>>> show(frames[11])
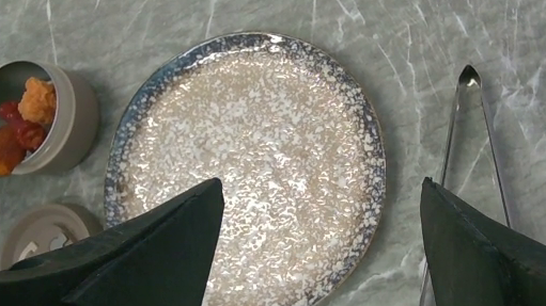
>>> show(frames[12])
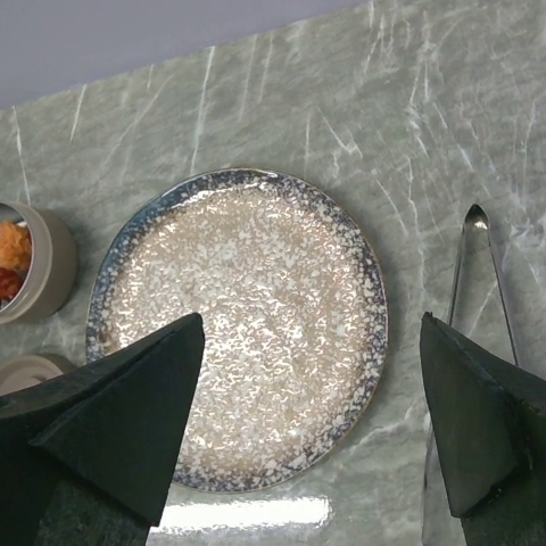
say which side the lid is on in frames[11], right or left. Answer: left
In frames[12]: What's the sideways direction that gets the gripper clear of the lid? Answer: right
